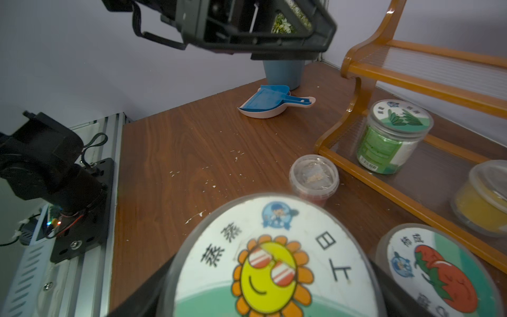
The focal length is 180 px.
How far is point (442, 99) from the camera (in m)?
0.21
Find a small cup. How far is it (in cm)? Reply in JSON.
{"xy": [314, 177], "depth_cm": 27.3}
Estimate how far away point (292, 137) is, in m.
0.43
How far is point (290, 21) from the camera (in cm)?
11.8
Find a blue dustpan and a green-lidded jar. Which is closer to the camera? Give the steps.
Blue dustpan: at (272, 99), depth ≈ 49.5 cm
Green-lidded jar: at (400, 123), depth ≈ 27.0 cm
Comparison: 27.0 < 49.5
Closer: green-lidded jar
